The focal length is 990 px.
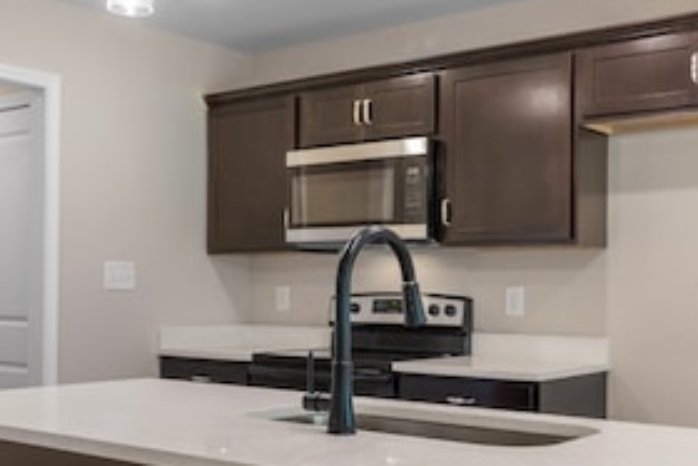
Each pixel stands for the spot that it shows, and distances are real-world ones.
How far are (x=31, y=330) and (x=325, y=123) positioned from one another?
155 centimetres

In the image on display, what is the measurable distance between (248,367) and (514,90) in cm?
159

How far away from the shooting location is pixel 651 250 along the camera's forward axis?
12.5ft

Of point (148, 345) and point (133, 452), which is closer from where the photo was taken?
point (133, 452)

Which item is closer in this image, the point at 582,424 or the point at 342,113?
the point at 582,424

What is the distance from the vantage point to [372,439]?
182cm

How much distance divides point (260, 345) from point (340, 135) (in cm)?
120

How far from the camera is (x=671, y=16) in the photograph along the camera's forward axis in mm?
3634

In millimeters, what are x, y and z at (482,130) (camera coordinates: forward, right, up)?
(3919, 515, 391)

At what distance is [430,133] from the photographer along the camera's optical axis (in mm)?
4062

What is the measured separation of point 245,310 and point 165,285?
585 mm

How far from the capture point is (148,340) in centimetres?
449

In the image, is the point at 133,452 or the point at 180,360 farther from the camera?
the point at 180,360

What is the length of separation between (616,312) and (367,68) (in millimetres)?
1463

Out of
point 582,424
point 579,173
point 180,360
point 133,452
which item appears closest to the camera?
point 133,452

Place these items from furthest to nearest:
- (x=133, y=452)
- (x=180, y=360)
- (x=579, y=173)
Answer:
1. (x=180, y=360)
2. (x=579, y=173)
3. (x=133, y=452)

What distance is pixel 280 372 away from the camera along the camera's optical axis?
13.4ft

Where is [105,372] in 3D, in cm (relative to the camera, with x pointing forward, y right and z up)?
(428, -107, -62)

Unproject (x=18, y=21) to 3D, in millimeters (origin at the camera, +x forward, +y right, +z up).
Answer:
(3994, -1329, 845)

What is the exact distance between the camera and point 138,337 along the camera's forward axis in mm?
4430

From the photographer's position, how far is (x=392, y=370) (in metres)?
3.78

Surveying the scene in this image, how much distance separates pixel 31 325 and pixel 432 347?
170cm

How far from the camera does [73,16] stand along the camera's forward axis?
166 inches
